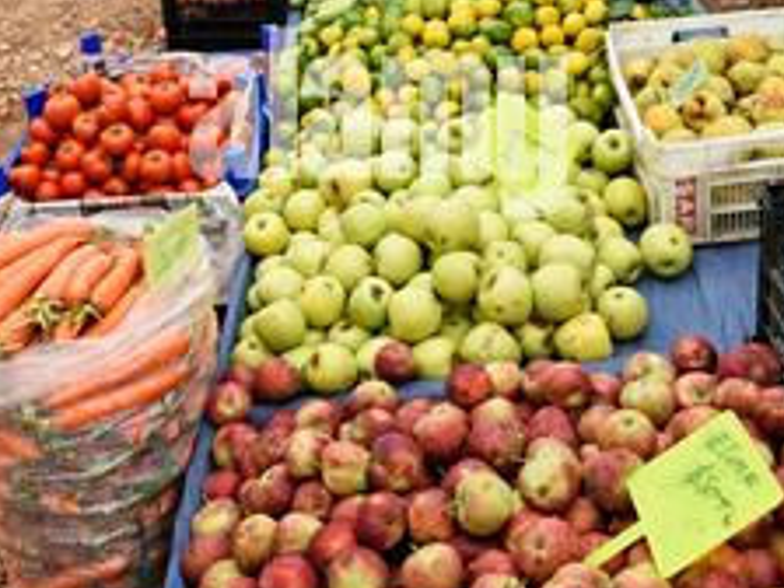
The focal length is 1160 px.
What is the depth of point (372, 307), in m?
2.676
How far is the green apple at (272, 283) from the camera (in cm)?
277.4
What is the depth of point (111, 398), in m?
2.434
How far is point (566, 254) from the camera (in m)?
2.711
